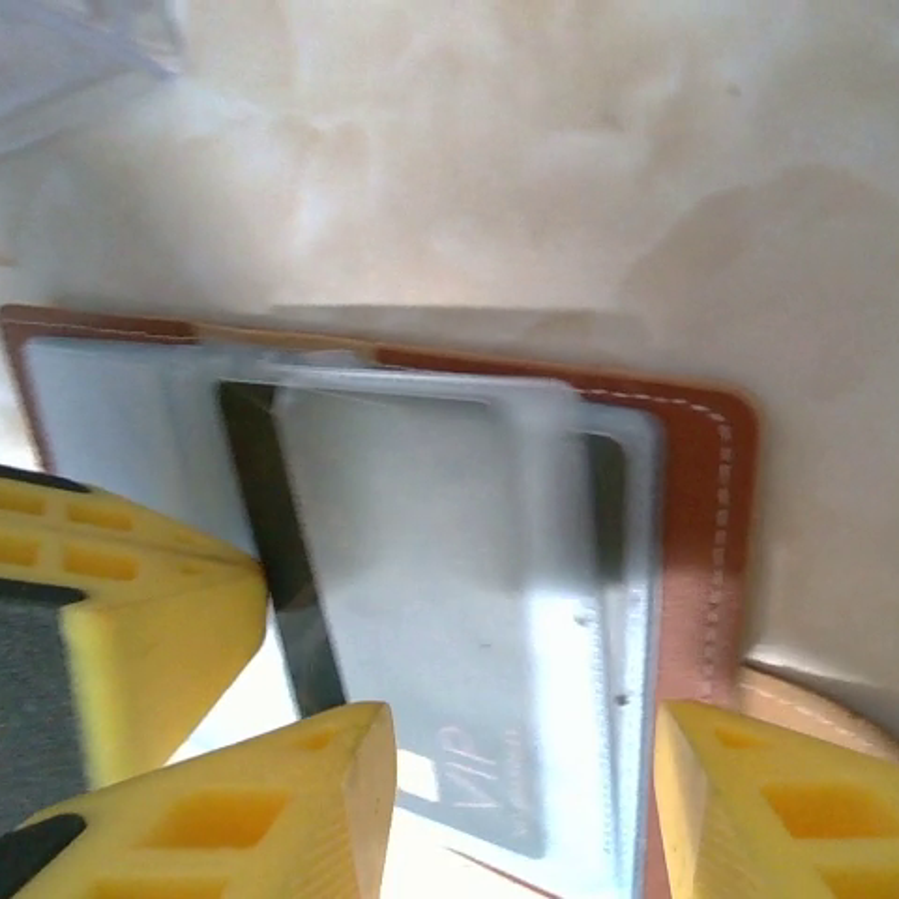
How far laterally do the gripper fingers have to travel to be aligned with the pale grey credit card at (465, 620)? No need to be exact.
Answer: 9 mm left.
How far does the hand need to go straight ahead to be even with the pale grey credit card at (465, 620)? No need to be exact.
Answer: Roughly 26 mm ahead of the tips.
